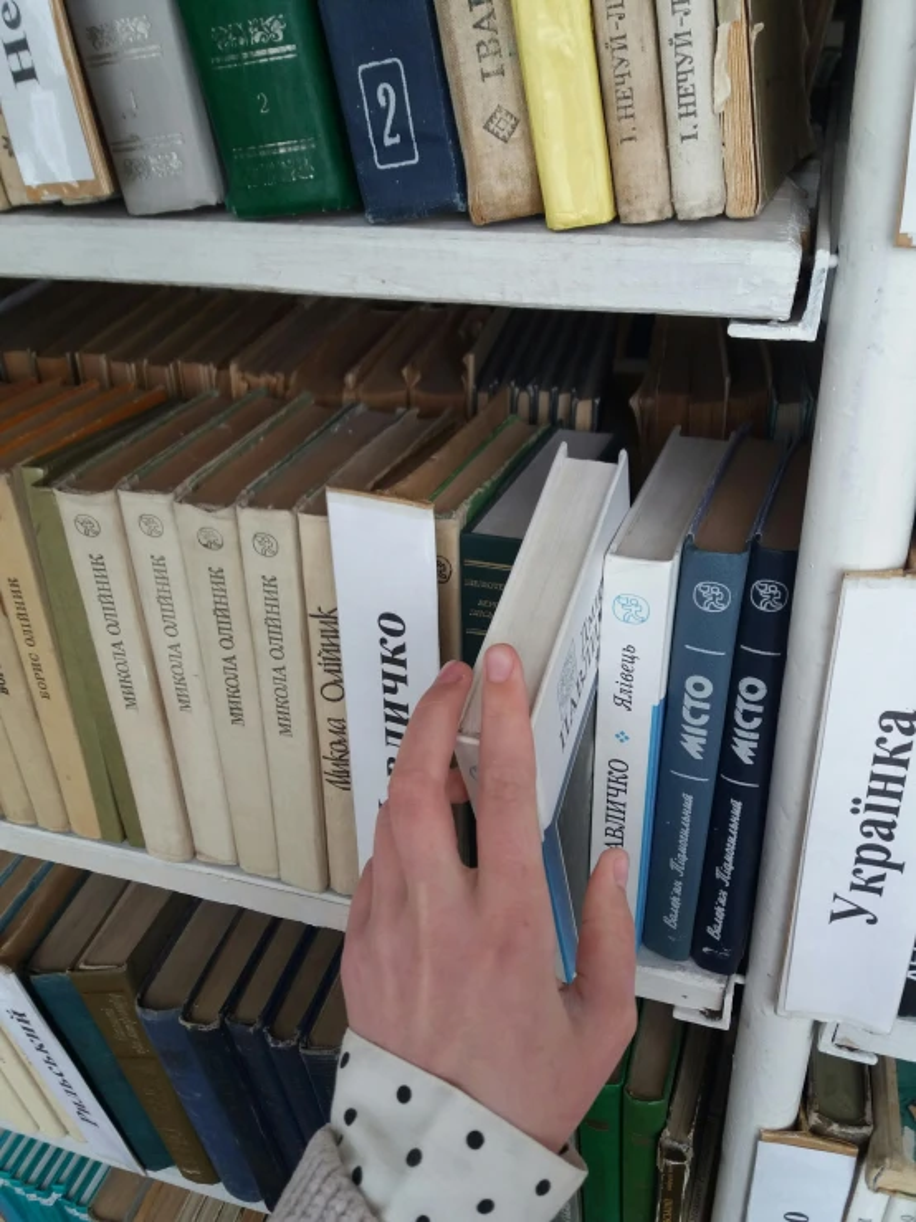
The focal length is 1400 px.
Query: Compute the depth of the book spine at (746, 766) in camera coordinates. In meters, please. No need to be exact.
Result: Roughly 0.61 m.
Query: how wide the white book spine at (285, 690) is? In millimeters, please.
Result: Roughly 22 mm.
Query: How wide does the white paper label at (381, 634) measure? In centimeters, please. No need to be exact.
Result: Roughly 4 cm.
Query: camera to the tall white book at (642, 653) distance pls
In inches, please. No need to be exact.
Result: Roughly 23 in.
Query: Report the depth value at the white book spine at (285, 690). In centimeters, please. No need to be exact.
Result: Roughly 66 cm.
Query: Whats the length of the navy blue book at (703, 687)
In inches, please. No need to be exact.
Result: Roughly 9 in.
